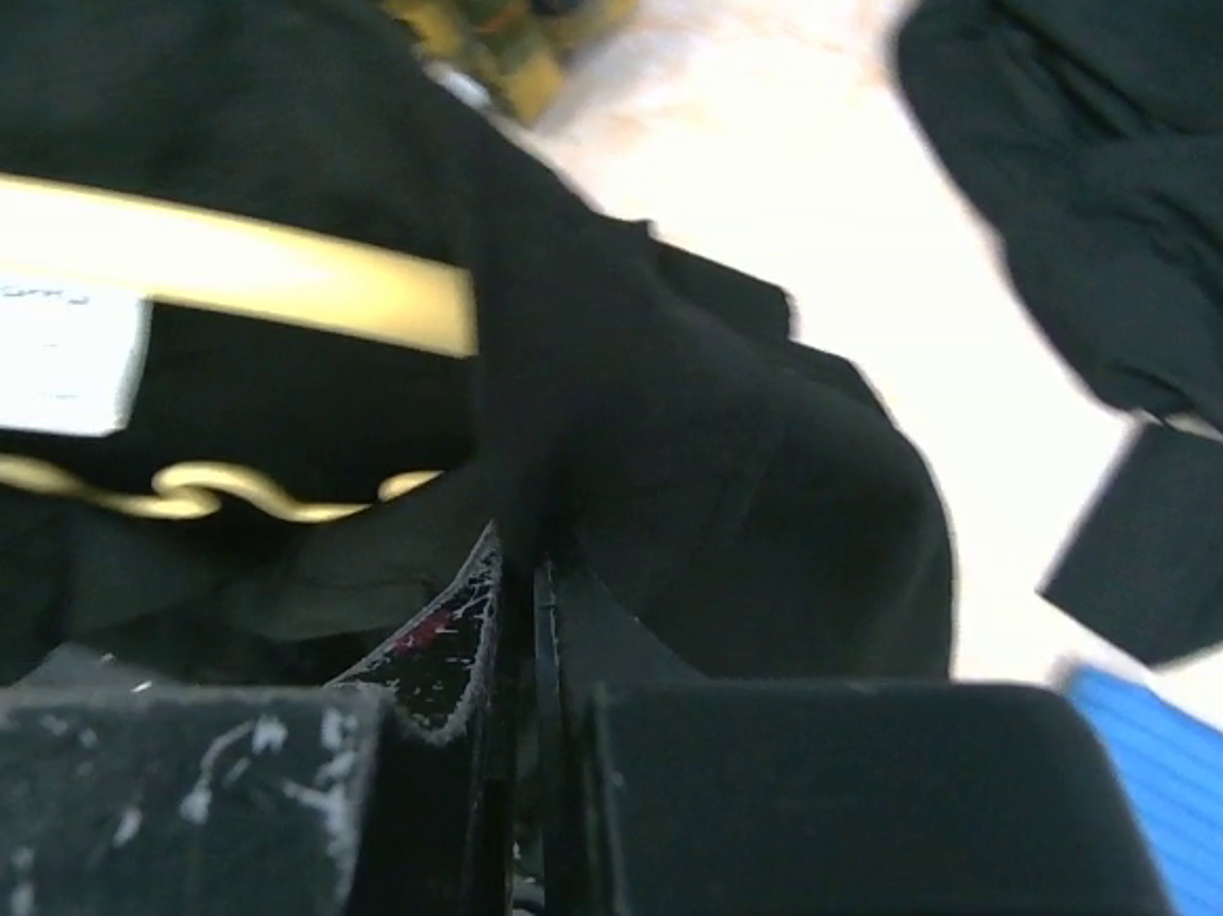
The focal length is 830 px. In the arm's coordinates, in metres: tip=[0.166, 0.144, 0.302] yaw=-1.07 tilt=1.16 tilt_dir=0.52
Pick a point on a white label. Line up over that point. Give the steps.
White label: at (9, 349)
Going straight down, the gripper lands at: (560, 615)
Offset right in the image: about -0.070 m
Offset up in the image: about 0.018 m
Image right, in the arm's axes = (cos(yaw), sin(yaw)) = (cos(-1.07), sin(-1.07)) = (0.480, -0.877)
Image up, in the arm's axes = (-sin(yaw), cos(yaw)) = (0.877, 0.480)
Move = offset right * image right + offset up * image up = -0.070 * (0.480, -0.877) + 0.018 * (0.877, 0.480) = (-0.018, 0.070) m
Target = tip + move = (0.166, 0.144) + (-0.018, 0.070) = (0.148, 0.214) m
Length of the move = sqrt((-0.018)^2 + 0.070^2) = 0.072 m
Lined up already (within 0.02 m)? 0.072 >= 0.02, so no
